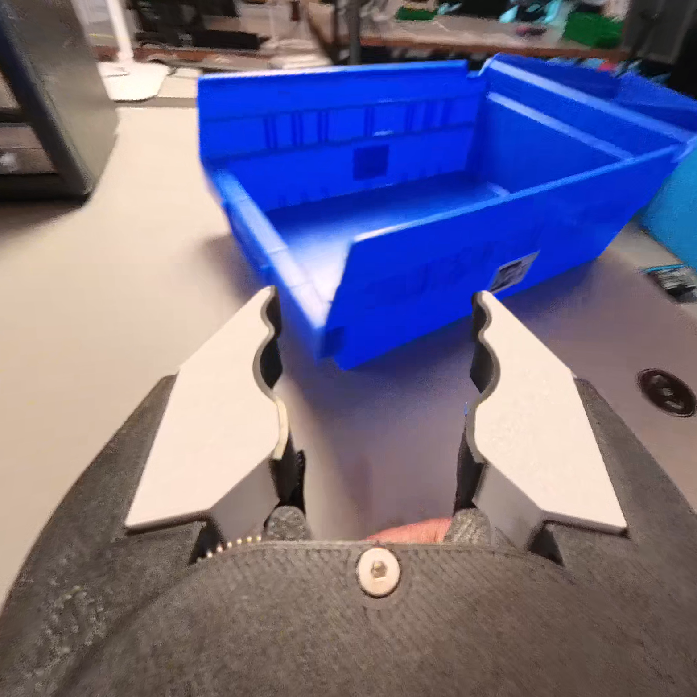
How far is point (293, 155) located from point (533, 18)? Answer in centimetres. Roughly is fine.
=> 518 centimetres
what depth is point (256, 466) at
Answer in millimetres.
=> 71 millimetres
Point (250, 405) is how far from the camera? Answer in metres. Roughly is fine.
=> 0.08 metres
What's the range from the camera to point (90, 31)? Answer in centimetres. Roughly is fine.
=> 146 centimetres
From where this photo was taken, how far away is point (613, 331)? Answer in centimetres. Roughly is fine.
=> 24 centimetres
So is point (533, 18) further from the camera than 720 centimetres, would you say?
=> no
